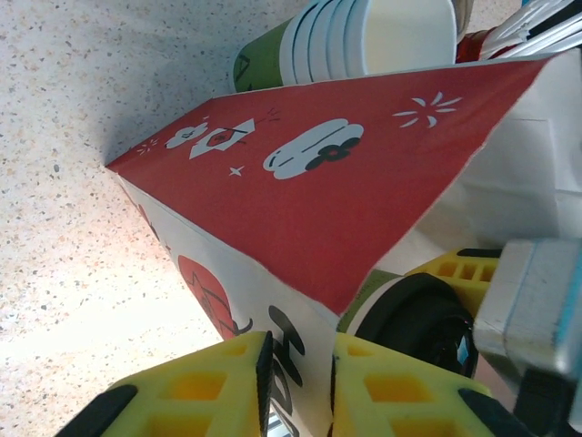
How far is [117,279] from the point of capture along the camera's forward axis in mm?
294

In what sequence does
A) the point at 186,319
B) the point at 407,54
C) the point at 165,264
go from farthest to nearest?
the point at 186,319, the point at 165,264, the point at 407,54

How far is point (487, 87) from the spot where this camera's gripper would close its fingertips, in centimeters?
9.0

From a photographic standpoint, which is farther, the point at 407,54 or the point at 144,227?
the point at 144,227

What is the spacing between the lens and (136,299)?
0.307 meters

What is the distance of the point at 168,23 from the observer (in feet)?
0.916

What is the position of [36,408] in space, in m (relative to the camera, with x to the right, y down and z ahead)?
(-0.199, 0.149, 0.275)

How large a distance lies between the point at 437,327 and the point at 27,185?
274 mm

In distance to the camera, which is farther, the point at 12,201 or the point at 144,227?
the point at 144,227

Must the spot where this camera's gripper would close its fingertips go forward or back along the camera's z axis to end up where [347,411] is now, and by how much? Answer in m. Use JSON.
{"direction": "back", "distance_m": 0.037}

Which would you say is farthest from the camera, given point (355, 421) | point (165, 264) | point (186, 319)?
point (186, 319)

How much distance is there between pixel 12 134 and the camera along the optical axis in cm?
23.4

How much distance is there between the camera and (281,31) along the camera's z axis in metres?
0.245

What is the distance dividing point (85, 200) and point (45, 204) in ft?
0.084

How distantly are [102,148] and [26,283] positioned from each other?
0.368 ft

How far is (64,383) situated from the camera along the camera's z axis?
283mm

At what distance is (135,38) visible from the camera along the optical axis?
10.50 inches

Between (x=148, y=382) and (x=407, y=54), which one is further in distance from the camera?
(x=407, y=54)

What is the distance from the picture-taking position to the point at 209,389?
7.1 cm

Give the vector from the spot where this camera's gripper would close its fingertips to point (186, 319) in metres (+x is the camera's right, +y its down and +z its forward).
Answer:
(-0.102, 0.063, 0.248)

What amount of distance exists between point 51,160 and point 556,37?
502 mm

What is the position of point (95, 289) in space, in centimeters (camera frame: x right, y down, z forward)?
(-15.8, 5.8, 28.5)

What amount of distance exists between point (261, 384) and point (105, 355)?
0.938 ft

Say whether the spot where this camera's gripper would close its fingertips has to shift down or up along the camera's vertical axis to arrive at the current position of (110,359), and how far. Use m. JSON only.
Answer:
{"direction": "down", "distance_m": 0.087}

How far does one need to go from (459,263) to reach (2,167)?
29.3 centimetres

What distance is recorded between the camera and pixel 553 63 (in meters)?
0.099

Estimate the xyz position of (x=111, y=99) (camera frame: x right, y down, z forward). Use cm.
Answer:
(-13.6, -8.9, 26.5)
